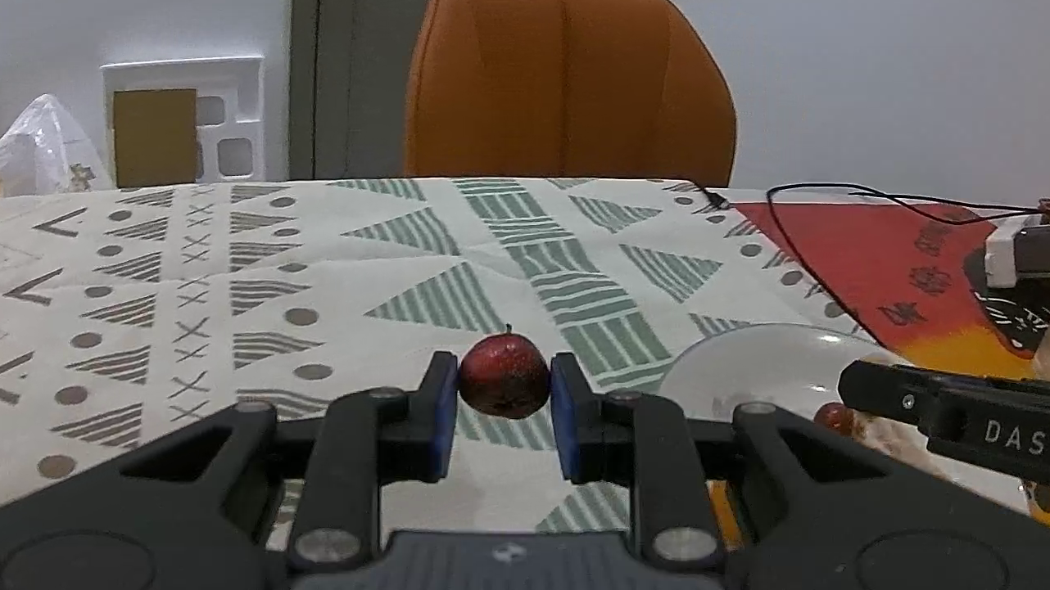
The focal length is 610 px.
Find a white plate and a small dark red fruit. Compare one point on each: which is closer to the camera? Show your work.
White plate: pixel (744, 360), depth ~ 29.0 cm
Small dark red fruit: pixel (503, 387), depth ~ 14.3 cm
Depths: 14.3 < 29.0
Closer: small dark red fruit
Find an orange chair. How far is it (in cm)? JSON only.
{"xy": [568, 77], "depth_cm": 78.9}
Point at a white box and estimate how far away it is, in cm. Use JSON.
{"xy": [1000, 258], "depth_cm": 46.5}
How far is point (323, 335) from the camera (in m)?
0.307
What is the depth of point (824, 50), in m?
0.975
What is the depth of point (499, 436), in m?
0.265
